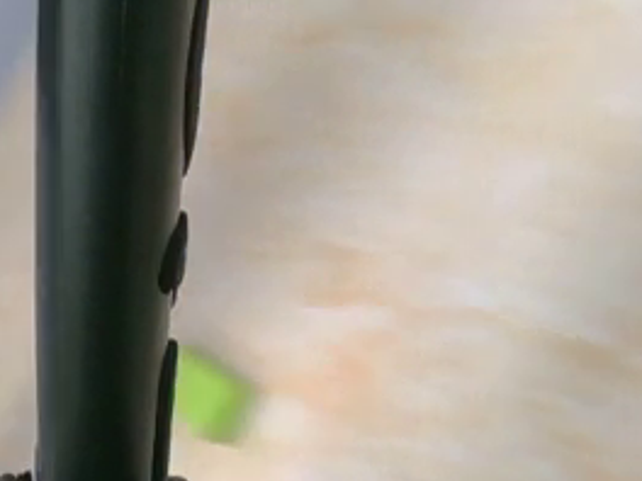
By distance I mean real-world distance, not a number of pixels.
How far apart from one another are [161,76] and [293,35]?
42.3cm

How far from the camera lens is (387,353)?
0.399m

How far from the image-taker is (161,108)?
8.7cm

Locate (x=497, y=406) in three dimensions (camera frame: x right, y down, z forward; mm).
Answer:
(57, 56, 364)

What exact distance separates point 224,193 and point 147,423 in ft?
1.290

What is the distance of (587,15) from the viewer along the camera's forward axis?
405 mm

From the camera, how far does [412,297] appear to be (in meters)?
0.403

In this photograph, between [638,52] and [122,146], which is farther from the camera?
[638,52]

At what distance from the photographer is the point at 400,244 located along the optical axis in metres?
0.415

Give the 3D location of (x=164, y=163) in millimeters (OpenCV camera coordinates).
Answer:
(-13, -6, 90)

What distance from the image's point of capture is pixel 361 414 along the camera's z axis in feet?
1.295

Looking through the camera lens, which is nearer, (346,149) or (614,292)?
(614,292)

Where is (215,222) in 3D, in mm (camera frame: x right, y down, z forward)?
(-50, -8, 486)

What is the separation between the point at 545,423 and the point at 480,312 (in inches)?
1.93

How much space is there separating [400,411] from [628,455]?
0.273 ft

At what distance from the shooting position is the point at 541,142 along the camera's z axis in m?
0.396

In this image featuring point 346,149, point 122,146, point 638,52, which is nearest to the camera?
point 122,146

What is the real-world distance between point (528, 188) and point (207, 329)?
0.151m

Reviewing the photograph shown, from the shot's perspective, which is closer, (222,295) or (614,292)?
(614,292)

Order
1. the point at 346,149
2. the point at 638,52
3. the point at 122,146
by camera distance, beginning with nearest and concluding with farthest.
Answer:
the point at 122,146 < the point at 638,52 < the point at 346,149

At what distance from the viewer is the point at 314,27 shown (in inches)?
19.44

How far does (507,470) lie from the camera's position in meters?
0.352

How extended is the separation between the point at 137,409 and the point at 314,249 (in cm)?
34.5
